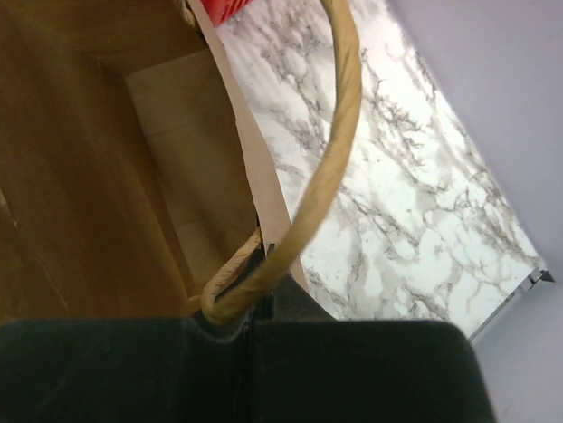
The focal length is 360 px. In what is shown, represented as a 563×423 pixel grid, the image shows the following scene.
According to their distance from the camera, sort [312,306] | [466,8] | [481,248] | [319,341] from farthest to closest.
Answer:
[481,248] > [466,8] > [312,306] > [319,341]

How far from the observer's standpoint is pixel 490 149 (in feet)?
1.852

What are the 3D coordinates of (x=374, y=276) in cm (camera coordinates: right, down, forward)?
(13.5, 9.4, 51.4)

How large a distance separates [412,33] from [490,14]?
0.415 ft

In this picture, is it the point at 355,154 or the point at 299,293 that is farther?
the point at 355,154

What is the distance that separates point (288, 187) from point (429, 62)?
1.036 feet

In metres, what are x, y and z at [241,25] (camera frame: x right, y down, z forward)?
(-0.055, -0.255, 0.485)

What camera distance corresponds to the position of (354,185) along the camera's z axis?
20.29 inches

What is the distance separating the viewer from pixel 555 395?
45.1cm

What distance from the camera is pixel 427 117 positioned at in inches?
22.04

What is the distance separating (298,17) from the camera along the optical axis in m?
0.510

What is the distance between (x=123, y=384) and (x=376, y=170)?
525mm

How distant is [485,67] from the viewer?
0.494 m

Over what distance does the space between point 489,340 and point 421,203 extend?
264 mm

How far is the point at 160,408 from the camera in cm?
3.1

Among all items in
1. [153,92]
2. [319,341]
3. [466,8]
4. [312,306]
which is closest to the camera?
[319,341]

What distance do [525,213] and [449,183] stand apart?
0.149 metres

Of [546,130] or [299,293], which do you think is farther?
[546,130]

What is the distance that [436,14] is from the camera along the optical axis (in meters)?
0.508

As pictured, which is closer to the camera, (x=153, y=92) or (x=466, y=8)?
(x=153, y=92)

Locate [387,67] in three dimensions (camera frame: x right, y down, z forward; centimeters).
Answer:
(16.5, -22.3, 54.6)

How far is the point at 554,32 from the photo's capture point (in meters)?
0.407

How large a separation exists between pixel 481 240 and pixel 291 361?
2.067 ft
